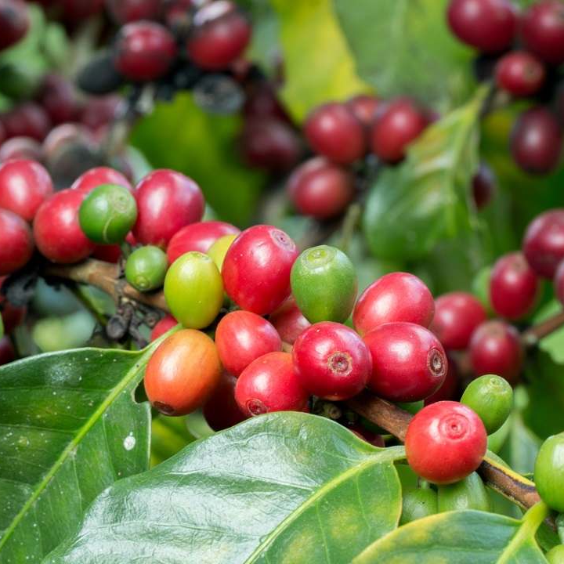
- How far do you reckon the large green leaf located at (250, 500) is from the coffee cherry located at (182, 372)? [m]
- roughly 0.028 metres
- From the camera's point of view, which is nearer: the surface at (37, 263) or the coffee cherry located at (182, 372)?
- the coffee cherry located at (182, 372)
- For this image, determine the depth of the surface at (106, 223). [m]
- roughly 0.295 metres
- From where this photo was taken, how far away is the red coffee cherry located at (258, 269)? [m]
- roughly 0.274 metres
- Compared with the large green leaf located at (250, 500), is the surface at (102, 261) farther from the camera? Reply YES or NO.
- YES
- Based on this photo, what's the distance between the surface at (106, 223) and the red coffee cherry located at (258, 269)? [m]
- roughly 0.036 metres
